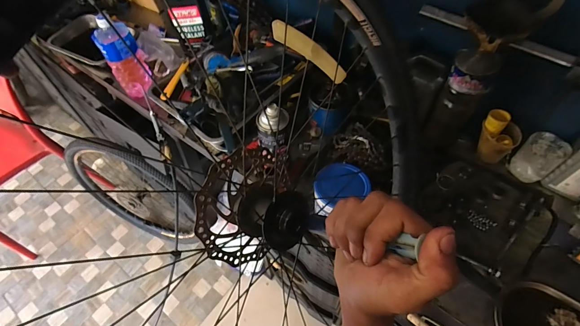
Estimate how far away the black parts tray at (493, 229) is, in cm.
64.0
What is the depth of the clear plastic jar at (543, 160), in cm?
66.0
